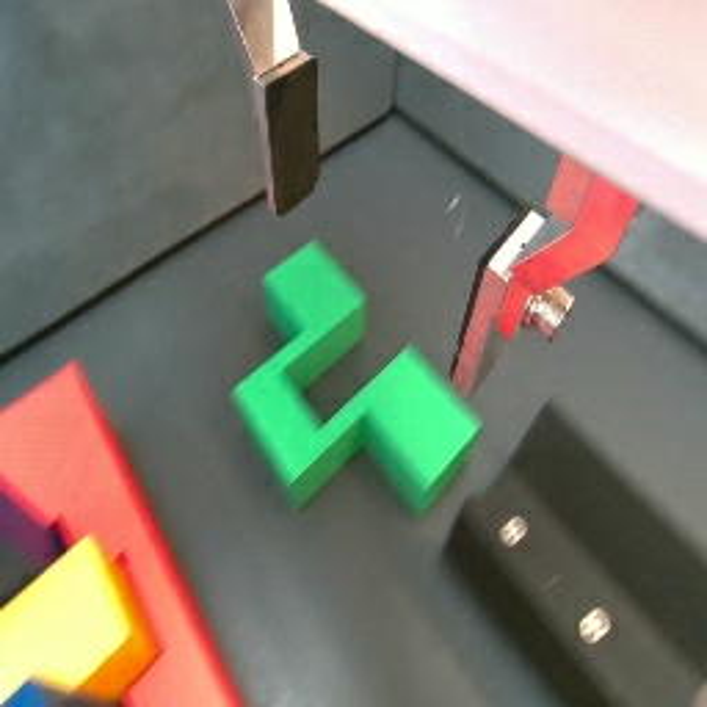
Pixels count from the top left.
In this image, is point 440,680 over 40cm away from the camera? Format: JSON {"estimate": false}
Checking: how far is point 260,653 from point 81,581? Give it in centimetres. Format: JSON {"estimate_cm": 9.9}
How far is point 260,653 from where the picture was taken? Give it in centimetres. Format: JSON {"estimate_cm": 22.3}
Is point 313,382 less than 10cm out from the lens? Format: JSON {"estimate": false}
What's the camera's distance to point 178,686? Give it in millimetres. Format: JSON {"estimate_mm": 169}
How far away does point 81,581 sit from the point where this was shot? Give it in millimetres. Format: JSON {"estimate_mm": 161}
